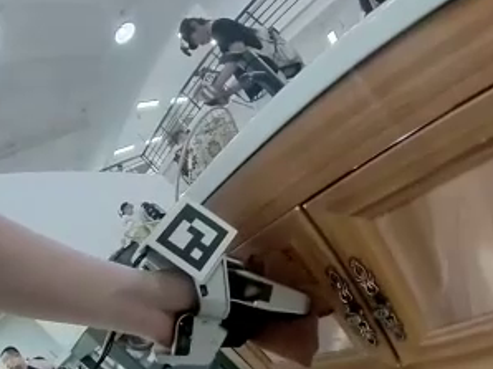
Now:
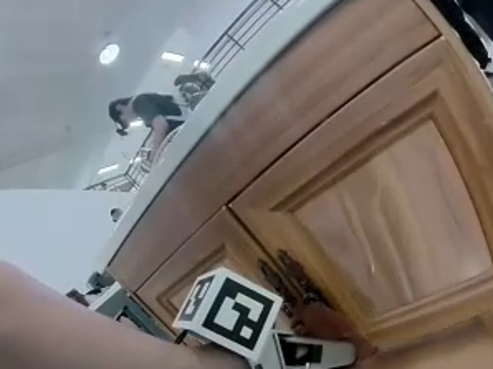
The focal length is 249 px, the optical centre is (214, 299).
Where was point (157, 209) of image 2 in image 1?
[215, 204]
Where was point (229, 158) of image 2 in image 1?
[309, 155]
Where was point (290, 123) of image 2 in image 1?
[384, 125]
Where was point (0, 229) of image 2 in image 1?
[17, 212]
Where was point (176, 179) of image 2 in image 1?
[242, 173]
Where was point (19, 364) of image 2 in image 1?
moved
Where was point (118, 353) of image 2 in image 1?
moved
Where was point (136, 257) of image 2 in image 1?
hidden
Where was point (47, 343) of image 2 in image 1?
moved
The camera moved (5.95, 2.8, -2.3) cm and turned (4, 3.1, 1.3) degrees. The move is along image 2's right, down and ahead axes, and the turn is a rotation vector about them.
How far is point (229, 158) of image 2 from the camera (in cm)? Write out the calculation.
Match in image 1: (309, 155)
Lens distortion: too large to triangulate
Estimated depth ≈ 24.5 cm
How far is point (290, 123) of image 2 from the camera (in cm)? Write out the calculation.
Match in image 1: (384, 125)
Lens distortion: too large to triangulate
Estimated depth ≈ 20.1 cm
